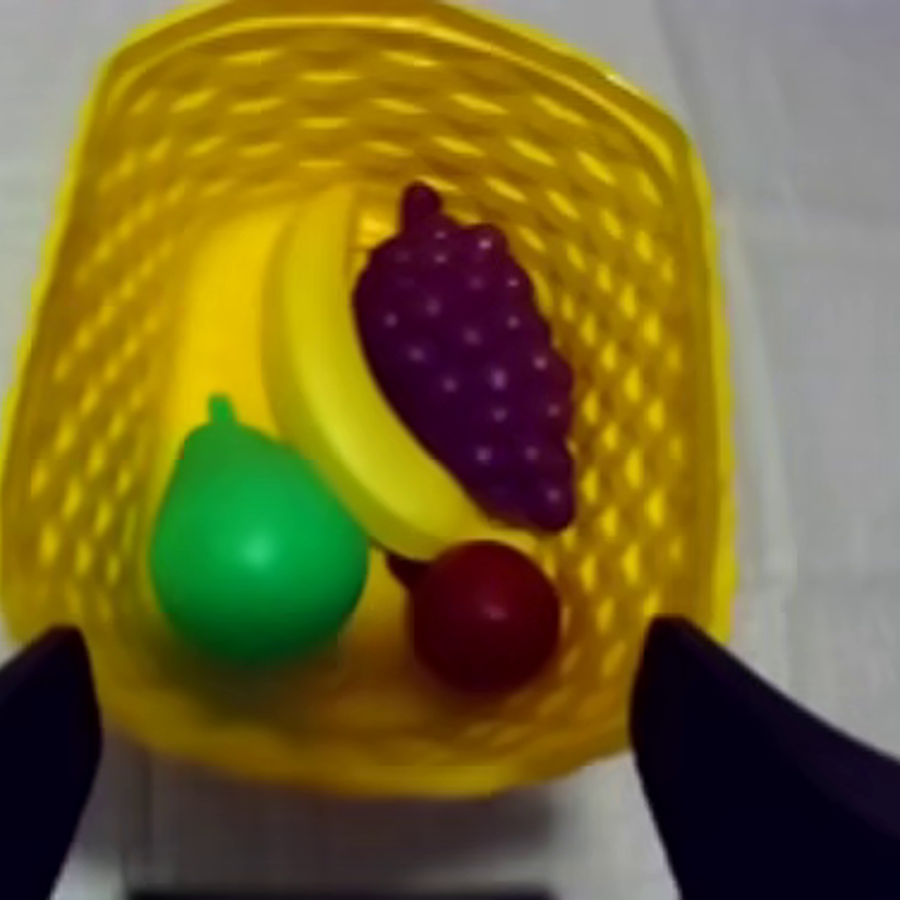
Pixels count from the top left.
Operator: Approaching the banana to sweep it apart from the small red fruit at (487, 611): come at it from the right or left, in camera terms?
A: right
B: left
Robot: A
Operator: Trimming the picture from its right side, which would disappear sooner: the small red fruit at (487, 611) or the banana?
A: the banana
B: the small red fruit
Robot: B
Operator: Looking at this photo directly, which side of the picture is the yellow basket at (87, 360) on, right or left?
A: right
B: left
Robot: B
